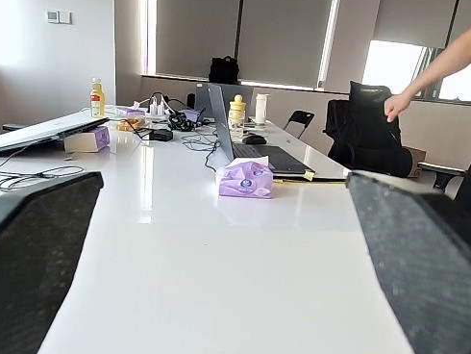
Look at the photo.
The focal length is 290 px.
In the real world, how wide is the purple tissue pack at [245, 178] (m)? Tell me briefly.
About 0.08 m, judging by the image.
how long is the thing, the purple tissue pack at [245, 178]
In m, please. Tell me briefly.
Roughly 0.12 m at its longest.
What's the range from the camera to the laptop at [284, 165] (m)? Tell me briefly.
Somewhere near 0.86 m.
